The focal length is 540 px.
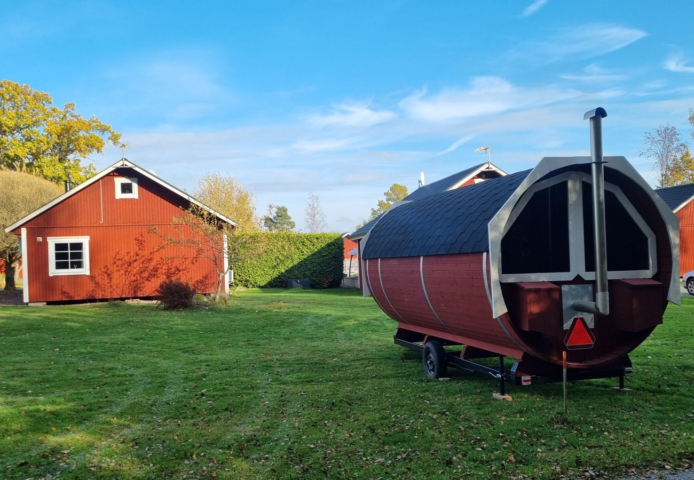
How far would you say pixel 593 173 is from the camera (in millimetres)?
6504

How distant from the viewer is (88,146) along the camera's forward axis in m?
43.9

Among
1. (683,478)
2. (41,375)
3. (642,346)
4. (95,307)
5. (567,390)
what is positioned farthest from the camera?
(95,307)

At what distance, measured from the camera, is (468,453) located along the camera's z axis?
18.4 feet

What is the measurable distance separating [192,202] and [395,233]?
15307 mm

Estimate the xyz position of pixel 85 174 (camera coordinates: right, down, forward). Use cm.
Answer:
(-2138, -539, 4434)

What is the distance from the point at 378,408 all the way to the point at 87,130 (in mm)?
43827

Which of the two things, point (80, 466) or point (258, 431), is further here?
point (258, 431)

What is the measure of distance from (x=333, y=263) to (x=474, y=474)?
28.7 m

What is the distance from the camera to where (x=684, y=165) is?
47250 millimetres

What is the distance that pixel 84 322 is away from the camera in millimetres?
16625

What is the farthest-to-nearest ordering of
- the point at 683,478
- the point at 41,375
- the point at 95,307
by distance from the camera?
the point at 95,307
the point at 41,375
the point at 683,478

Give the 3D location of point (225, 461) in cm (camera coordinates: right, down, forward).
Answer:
(-124, 227, 555)

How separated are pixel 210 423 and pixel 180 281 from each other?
14.5 meters

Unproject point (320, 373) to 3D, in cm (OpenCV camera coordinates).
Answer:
(-46, 234, 951)

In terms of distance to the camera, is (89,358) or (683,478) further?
(89,358)

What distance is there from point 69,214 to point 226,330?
11867 millimetres

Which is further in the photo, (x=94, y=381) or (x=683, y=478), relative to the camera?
(x=94, y=381)

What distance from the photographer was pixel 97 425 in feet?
21.9

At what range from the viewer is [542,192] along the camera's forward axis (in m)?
7.04

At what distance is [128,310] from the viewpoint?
20188 mm

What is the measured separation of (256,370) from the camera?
32.0ft

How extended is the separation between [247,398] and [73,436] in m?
2.35
